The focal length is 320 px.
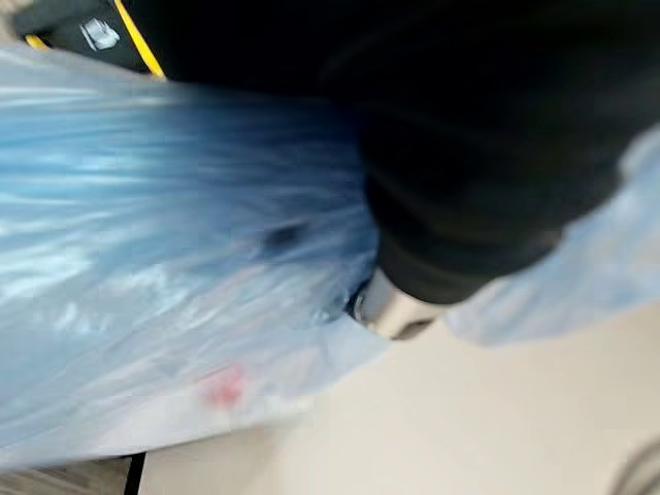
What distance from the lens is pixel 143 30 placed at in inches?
5.87

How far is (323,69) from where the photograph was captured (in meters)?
0.097

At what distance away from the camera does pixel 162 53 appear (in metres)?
0.156

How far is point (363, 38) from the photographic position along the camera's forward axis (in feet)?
0.284
